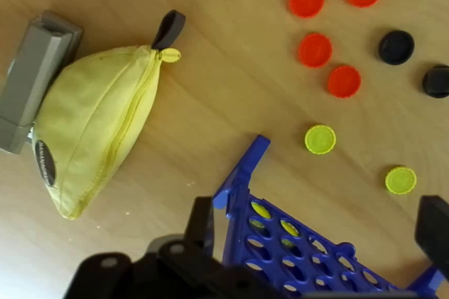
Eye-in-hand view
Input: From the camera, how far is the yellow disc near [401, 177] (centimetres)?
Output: 40.8 cm.
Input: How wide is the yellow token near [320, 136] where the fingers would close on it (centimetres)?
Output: 3.2 cm.
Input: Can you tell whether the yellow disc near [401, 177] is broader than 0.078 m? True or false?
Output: False.
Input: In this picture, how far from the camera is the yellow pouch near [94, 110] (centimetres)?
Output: 35.0 cm.
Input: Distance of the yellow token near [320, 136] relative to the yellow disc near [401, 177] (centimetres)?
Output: 10.1 cm.
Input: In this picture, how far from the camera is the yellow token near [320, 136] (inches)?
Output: 15.5 in.
